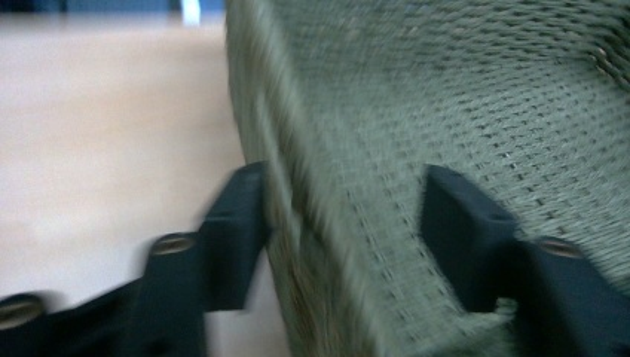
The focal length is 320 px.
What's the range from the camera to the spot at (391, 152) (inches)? 9.0
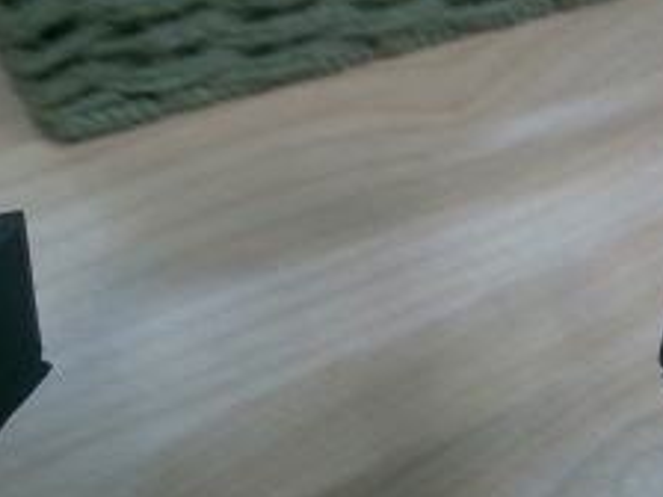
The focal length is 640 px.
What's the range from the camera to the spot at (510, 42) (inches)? 7.0
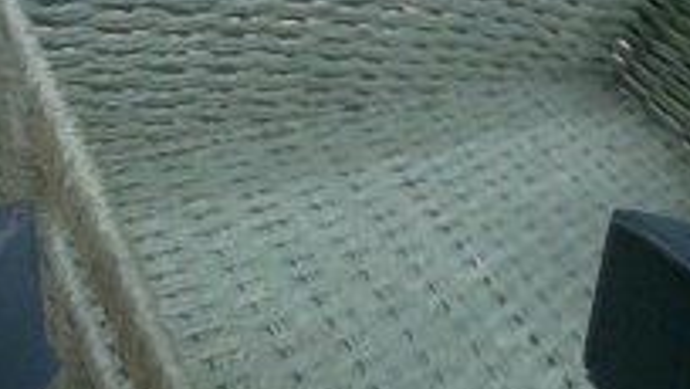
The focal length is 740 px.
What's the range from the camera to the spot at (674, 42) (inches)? 17.4
